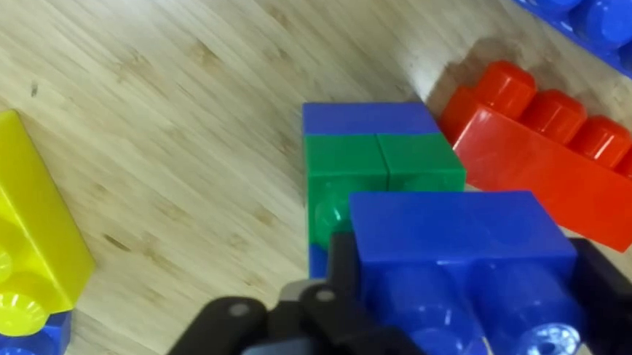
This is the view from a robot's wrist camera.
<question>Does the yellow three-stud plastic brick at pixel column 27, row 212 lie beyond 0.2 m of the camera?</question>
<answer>Yes</answer>
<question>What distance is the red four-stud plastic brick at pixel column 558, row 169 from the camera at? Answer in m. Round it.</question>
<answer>Roughly 0.26 m.</answer>
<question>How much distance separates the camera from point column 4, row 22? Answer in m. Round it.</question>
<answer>That's 0.25 m.</answer>
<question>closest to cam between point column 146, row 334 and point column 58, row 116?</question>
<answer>Point column 58, row 116, it seems.</answer>
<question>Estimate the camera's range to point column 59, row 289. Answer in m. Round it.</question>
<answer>Somewhere near 0.28 m.</answer>
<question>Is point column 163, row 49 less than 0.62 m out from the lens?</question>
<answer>Yes</answer>
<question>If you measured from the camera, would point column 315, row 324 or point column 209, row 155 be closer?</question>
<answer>Pretty sure it's point column 315, row 324.</answer>
